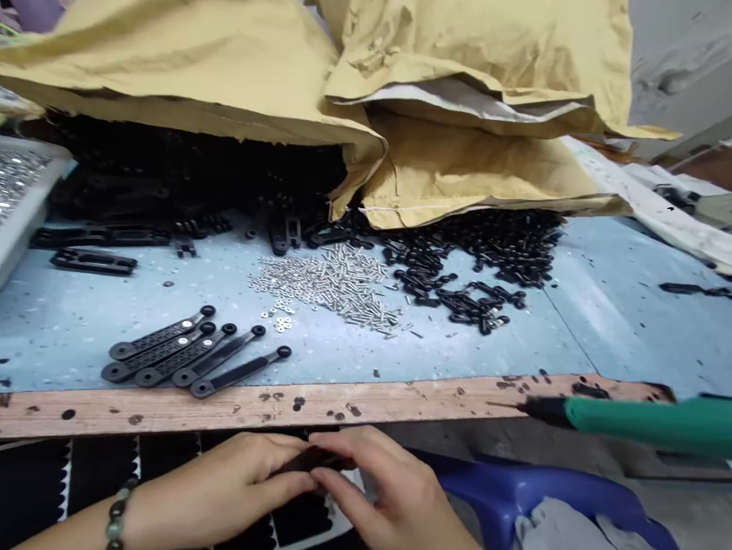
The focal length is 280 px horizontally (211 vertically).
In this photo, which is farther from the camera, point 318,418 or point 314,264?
point 314,264

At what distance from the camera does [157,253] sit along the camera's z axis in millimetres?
293

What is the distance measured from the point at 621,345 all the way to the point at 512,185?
0.395 meters

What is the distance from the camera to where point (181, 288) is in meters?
0.284

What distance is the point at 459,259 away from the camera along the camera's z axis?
21.47 inches

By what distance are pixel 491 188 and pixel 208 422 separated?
566 millimetres

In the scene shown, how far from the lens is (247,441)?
0.196 meters

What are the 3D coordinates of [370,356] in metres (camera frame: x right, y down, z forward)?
(0.002, 0.126, 0.342)

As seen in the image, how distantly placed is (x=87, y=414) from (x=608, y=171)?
1603mm

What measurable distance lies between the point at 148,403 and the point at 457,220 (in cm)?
55.8

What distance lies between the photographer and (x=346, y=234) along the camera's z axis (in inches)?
17.42

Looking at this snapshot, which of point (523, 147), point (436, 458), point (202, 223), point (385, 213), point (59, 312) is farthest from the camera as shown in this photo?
point (436, 458)

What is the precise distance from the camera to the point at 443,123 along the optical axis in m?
0.501

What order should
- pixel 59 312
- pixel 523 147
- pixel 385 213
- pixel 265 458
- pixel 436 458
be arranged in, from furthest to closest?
1. pixel 436 458
2. pixel 523 147
3. pixel 385 213
4. pixel 59 312
5. pixel 265 458

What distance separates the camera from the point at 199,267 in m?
0.309

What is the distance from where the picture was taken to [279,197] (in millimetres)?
354

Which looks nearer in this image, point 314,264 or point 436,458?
point 314,264

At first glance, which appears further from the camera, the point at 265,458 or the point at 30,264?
the point at 30,264

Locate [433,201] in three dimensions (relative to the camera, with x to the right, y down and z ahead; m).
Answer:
(0.105, -0.161, 0.492)

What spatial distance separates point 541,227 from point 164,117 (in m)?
0.680

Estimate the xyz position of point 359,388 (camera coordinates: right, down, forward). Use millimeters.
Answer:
(-10, 161, 311)

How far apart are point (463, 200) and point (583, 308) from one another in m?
0.338

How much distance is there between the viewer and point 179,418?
8.63 inches
